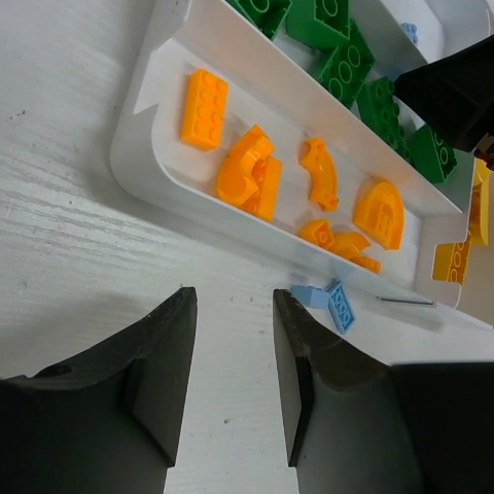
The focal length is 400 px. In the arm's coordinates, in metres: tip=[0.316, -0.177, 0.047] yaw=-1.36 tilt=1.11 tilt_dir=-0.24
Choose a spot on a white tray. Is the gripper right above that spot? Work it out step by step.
White tray: pixel (192, 35)
Where the gripper would land: (176, 292)
Gap right in the picture ≈ 0.000 m
Gap up in the picture ≈ 0.115 m
Picture right, in the arm's axes = (cos(yaw), sin(yaw)) = (cos(-1.36), sin(-1.36)) = (0.209, -0.978)
Picture up, in the arm's axes = (-sin(yaw), cos(yaw)) = (0.978, 0.209)
Move = gap right × picture right + gap up × picture up = 0.000 × (0.209, -0.978) + 0.115 × (0.978, 0.209) = (0.112, 0.024) m
New position = tip + move = (0.316, -0.177) + (0.112, 0.024) = (0.428, -0.153) m
Distance to move = √(0.112² + 0.024²) = 0.115 m
Lined up (within 0.02 m)? 0.115 ≥ 0.02, so no
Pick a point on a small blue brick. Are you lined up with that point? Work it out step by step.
Small blue brick: pixel (341, 311)
Where the gripper would land: (176, 292)
Gap right in the picture ≈ 0.120 m
Gap up in the picture ≈ -0.017 m
Picture right, in the arm's axes = (cos(yaw), sin(yaw)) = (cos(-1.36), sin(-1.36)) = (0.209, -0.978)
Picture up, in the arm's axes = (-sin(yaw), cos(yaw)) = (0.978, 0.209)
Move = gap right × picture right + gap up × picture up = 0.120 × (0.209, -0.978) + (-0.017) × (0.978, 0.209) = (0.008, -0.121) m
New position = tip + move = (0.316, -0.177) + (0.008, -0.121) = (0.324, -0.298) m
Distance to move = √(0.008² + (-0.121)²) = 0.121 m
Lined up (within 0.02 m)? 0.121 ≥ 0.02, so no
